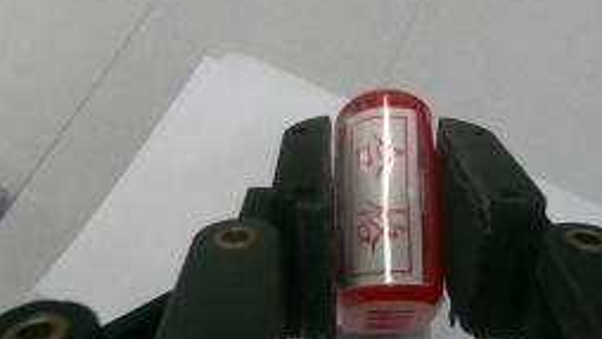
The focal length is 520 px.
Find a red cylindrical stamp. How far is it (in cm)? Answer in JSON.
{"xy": [387, 261], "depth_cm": 9.7}
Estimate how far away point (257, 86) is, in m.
0.180
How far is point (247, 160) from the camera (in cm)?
16.8
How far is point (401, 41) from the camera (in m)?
0.194
